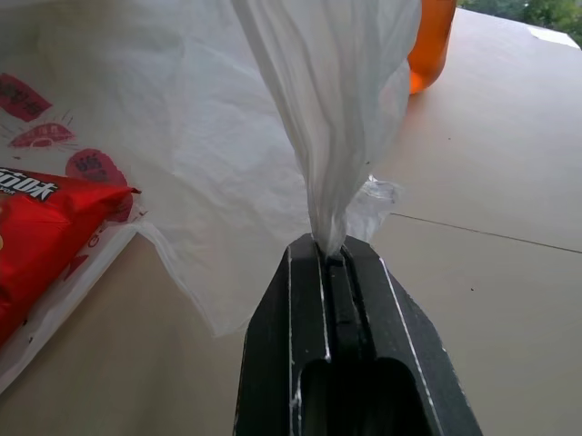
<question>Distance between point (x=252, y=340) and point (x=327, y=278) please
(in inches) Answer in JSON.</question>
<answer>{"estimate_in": 0.7}</answer>
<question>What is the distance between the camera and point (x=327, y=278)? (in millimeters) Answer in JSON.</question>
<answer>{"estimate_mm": 70}</answer>
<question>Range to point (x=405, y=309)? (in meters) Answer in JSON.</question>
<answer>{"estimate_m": 0.063}</answer>
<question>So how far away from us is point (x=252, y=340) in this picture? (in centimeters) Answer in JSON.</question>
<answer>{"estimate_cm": 6.2}</answer>
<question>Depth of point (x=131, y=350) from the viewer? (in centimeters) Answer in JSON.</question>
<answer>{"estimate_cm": 12.5}</answer>
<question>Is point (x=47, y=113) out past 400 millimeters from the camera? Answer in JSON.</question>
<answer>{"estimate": false}</answer>
